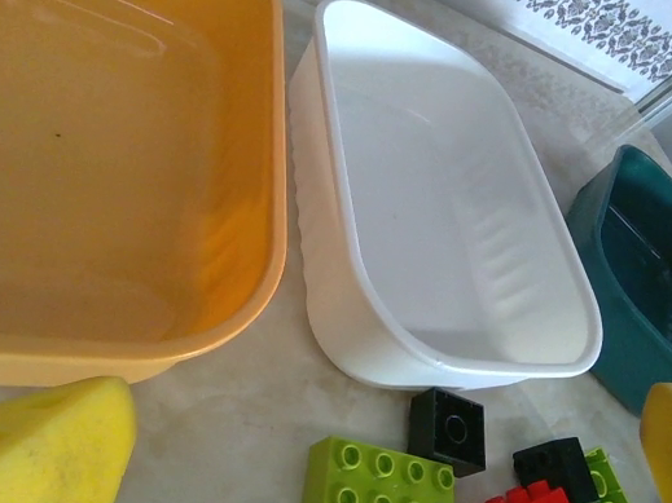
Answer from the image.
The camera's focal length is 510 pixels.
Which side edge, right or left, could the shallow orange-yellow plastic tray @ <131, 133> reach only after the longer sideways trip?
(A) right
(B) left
A
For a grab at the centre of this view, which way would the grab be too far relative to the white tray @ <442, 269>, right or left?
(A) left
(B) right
A
